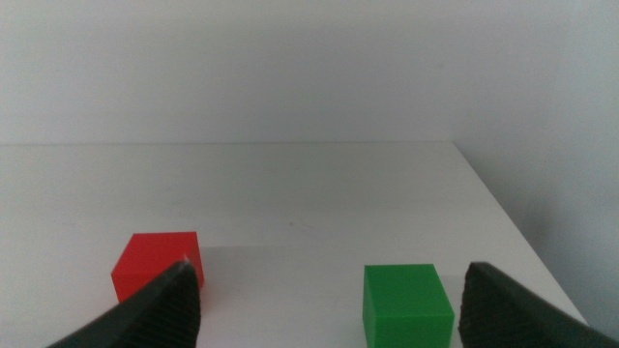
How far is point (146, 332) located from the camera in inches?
3.29

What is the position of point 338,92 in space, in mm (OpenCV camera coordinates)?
(50, -119, 621)

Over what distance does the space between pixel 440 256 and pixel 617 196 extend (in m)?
0.250

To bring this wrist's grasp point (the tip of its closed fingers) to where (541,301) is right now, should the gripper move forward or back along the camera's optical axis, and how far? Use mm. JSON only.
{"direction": "back", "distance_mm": 24}

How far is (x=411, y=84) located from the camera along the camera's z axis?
616 millimetres

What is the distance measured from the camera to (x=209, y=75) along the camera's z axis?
611 millimetres

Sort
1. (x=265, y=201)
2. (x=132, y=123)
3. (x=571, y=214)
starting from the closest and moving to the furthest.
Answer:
(x=265, y=201)
(x=571, y=214)
(x=132, y=123)

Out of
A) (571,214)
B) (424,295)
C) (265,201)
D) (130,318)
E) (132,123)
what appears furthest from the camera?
(132,123)

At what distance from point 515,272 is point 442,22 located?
1.135 feet

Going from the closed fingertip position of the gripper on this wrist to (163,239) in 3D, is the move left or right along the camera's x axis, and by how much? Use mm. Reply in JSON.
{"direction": "left", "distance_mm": 119}

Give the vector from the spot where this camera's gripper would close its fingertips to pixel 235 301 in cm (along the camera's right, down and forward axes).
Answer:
(-6.3, 7.0, 23.9)

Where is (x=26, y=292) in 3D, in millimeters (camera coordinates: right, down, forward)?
(-233, 98, 369)

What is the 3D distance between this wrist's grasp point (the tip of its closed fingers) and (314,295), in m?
0.252

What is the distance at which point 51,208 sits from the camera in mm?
495

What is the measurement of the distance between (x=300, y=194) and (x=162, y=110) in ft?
0.851

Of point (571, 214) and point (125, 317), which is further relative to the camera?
point (571, 214)

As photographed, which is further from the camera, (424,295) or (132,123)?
(132,123)

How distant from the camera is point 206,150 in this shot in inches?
25.28

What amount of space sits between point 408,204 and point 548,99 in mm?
300

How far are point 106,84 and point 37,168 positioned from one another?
0.481ft

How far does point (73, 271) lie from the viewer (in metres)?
0.395

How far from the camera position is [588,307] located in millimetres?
543

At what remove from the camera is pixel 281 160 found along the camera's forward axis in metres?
0.603

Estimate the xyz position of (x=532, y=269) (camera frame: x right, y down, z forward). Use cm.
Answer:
(20.2, 8.2, 38.7)

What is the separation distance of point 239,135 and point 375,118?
20.3cm

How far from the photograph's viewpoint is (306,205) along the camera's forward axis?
1.628ft
